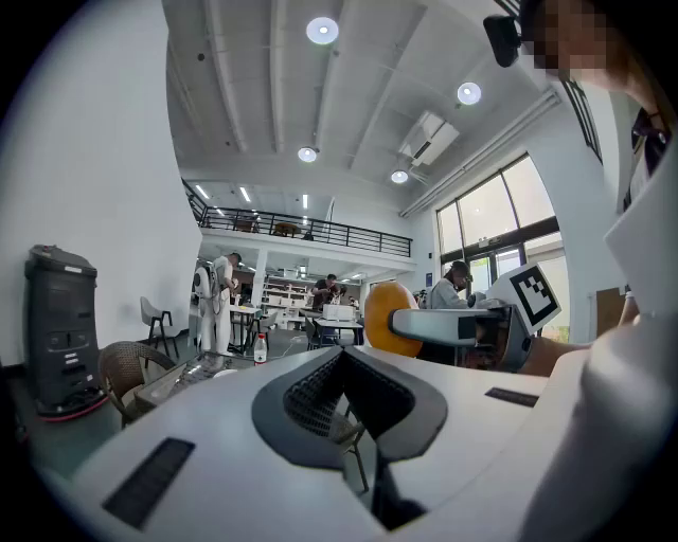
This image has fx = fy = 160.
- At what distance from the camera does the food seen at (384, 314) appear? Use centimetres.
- I'd estimate 15.2 cm.
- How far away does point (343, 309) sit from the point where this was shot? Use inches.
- It's about 99.0 in away.
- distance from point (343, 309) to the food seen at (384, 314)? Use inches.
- Estimated: 95.9 in.
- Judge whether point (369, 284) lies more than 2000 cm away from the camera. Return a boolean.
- false
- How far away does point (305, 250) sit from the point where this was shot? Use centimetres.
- It's roughly 463.9 cm from the lens.
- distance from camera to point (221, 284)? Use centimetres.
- That's 204.0 cm.
